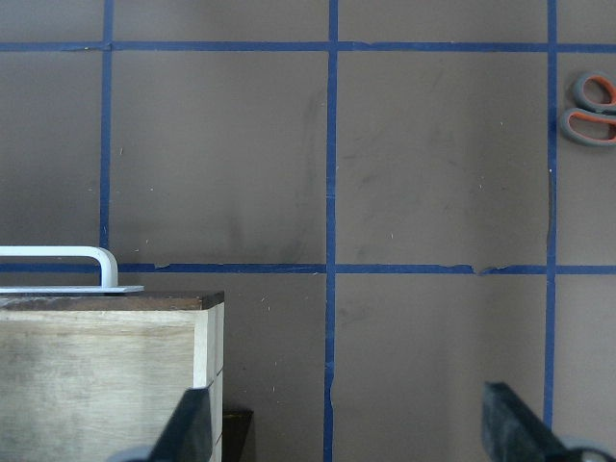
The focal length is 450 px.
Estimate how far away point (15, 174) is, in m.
0.476
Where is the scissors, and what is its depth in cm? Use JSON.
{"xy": [591, 111], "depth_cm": 47.1}
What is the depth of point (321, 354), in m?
0.479
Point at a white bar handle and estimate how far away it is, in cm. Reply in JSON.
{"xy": [106, 259], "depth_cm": 32.5}
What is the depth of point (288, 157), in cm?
47.6
